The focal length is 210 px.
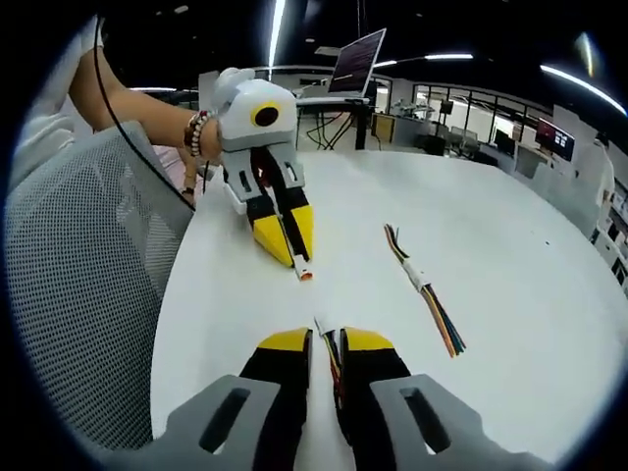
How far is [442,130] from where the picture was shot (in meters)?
3.728

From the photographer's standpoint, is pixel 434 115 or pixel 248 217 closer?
pixel 248 217

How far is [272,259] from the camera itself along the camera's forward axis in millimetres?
189

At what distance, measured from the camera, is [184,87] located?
3.542m

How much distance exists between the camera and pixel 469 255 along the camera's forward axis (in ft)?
0.656

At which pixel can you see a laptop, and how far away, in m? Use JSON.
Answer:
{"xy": [358, 63], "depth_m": 0.450}

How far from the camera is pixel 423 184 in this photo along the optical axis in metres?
0.371

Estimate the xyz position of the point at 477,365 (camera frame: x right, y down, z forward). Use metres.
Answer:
(0.116, 0.094, 0.099)

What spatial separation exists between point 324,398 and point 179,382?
0.315 ft

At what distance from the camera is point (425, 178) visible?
0.411 metres

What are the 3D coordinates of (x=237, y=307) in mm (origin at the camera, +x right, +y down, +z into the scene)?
(-64, 52, 144)

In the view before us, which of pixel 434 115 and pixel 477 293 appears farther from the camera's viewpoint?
pixel 434 115

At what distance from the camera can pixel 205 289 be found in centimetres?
15.5

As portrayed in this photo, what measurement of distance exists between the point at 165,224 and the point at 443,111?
4.834m

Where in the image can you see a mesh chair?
[78,265]

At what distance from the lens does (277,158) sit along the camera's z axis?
20.2 centimetres

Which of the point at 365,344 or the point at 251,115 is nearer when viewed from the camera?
the point at 365,344

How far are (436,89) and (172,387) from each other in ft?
21.696

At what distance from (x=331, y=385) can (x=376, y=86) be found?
20.978 feet
